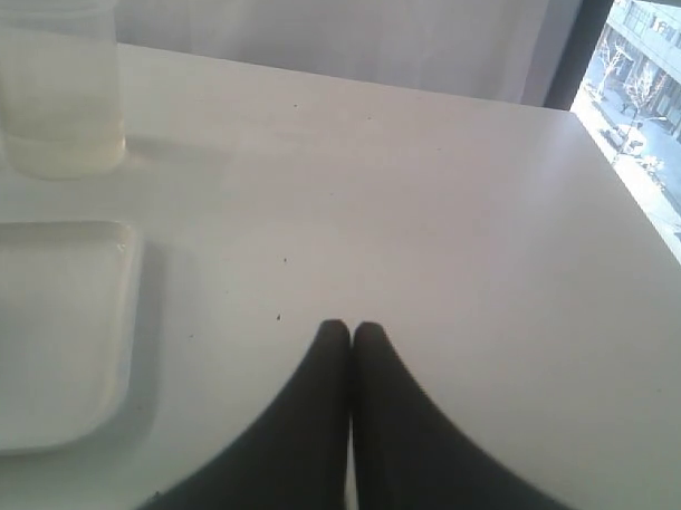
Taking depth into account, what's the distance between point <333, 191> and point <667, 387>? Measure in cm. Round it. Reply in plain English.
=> The distance is about 29 centimetres.
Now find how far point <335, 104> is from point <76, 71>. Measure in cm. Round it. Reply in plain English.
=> Somewhere around 31 centimetres.
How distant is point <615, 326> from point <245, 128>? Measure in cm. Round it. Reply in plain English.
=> Just about 39 centimetres.
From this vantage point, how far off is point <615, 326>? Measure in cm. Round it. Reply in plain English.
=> Close to 39 centimetres.
